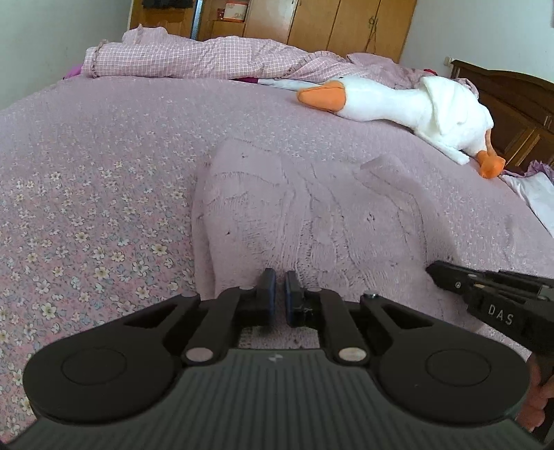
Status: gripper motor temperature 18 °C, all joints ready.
Checking: how far is the white plush goose at (398, 100) from the spot at pixel (308, 46) (centimeters)? Round it. -> 205 centimeters
Out of the bunched checked quilt at (207, 58) and the pale pink knit garment at (311, 207), which one is the farther away? -> the bunched checked quilt
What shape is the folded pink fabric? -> It is roughly rectangular, with soft, uneven edges.
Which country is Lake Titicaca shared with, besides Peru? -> Lake Titicaca is shared between Peru and Bolivia.
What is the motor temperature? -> The gripper motor is at 18 °C.
Say whether the white plush goose at (398, 100) is located less than 40 centimeters from the camera that shot this. -> no
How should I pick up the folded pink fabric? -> Grip several layers together and lift slowly so it stays folded.
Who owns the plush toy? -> I can't tell from the photo who owns it.
